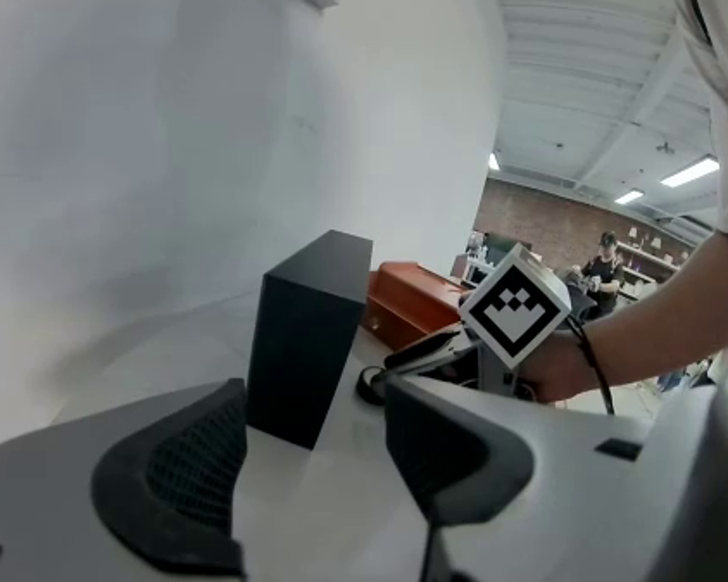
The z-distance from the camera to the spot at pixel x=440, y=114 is eight hundred twenty-three millimetres.
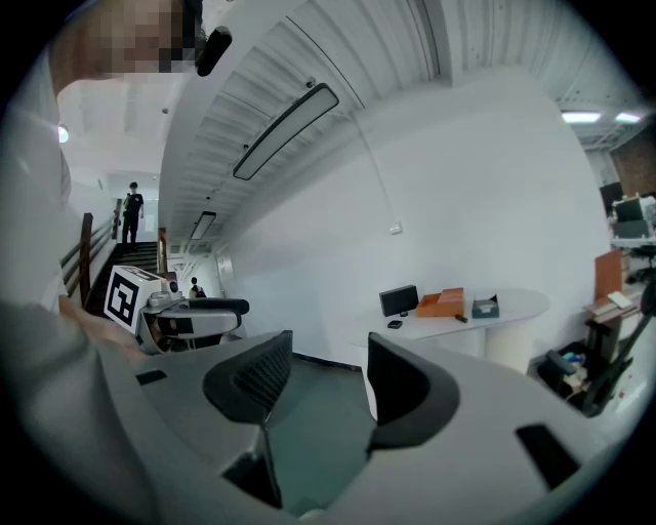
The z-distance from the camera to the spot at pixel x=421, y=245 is one thousand thirty-nine millimetres.
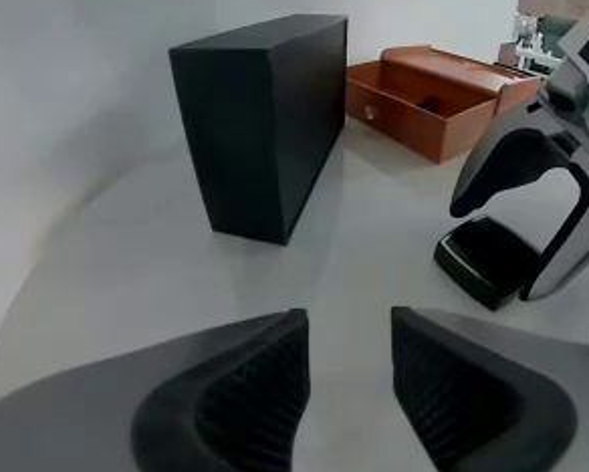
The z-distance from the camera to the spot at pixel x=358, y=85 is three hundred seventy-two millimetres.
